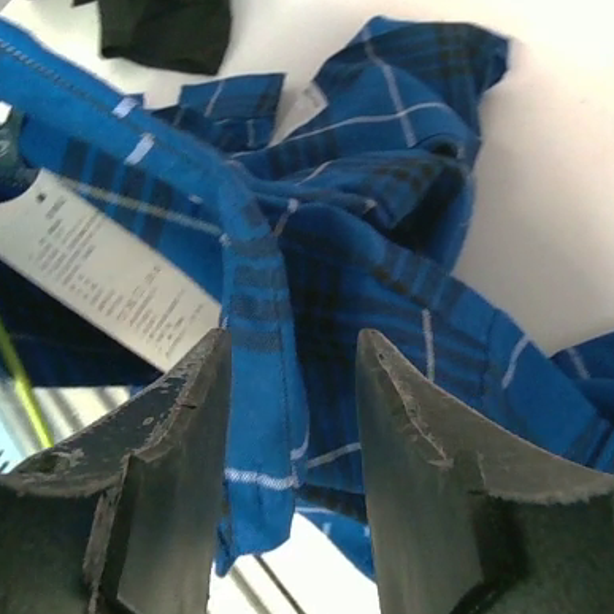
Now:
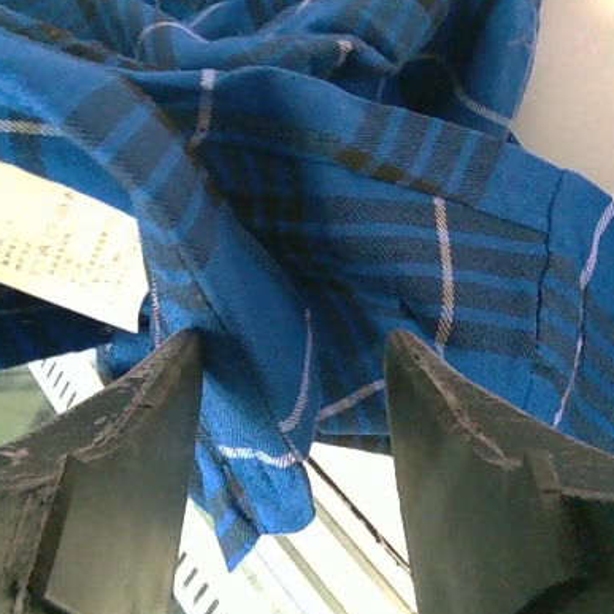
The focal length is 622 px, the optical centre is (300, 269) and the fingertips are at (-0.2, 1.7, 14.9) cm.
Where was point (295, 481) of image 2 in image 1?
[286, 503]
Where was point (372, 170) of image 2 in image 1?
[389, 284]
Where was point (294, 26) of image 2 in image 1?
[324, 183]
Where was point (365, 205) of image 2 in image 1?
[379, 310]
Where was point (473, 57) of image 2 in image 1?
[434, 229]
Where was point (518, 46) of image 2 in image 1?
[462, 228]
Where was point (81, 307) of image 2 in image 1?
[145, 352]
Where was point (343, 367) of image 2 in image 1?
[328, 427]
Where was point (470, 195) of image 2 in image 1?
[444, 312]
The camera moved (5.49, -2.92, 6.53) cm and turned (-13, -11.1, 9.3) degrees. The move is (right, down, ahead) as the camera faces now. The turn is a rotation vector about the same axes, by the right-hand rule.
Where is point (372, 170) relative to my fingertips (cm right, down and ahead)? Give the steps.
In image 1: (389, 284)
Lens distortion: small
With the camera's turn undone = (389, 284) rotated by (13, 11.1, -9.3) degrees = (510, 112)
Shift in x = 510 - 372 = 138 px
Pixels from centre = 510 - 300 = 210 px
Depth = (focal length * move right - pixels from centre * move ahead) / shift = (622 * 5.49 - 210 * 6.53) / 138 = (3414.78 - 1371.3) / 138 = 2043.48 / 138 = 14.8 cm
Right of the camera = (x - centre x) * depth / focal length = (372 - 300) * 14.8 / 622 = 1.7 cm
Down from the camera = (y - centre y) * depth / focal length = (170 - 269) * 14.8 / 622 = -2.4 cm
From the fingertips = (right, down, depth) - fingertips = (1.7, -2.4, 14.8) - (-0.2, 1.7, 14.9) = (1.9, -4.1, -0.1) cm
Would closing now pinch that exact spot? no
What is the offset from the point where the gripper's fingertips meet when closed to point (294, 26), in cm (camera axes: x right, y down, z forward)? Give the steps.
In image 1: (324, 183)
Lens distortion: small
With the camera's turn undone = (324, 183) rotated by (13, 11.1, -9.3) degrees = (425, 14)
Shift in x = 425 - 294 = 131 px
Pixels from centre = 425 - 300 = 125 px
Depth = (focal length * move right - pixels from centre * move ahead) / shift = (622 * 5.49 - 125 * 6.53) / 131 = (3414.78 - 816.25) / 131 = 2598.53 / 131 = 19.8 cm
Right of the camera = (x - centre x) * depth / focal length = (294 - 300) * 19.8 / 622 = -0.2 cm
Down from the camera = (y - centre y) * depth / focal length = (26 - 269) * 19.8 / 622 = -7.7 cm
From the fingertips = (right, down, depth) - fingertips = (-0.2, -7.7, 19.8) - (-0.2, 1.7, 14.9) = (0.0, -9.4, 4.9) cm
Would closing now pinch that exact spot? no
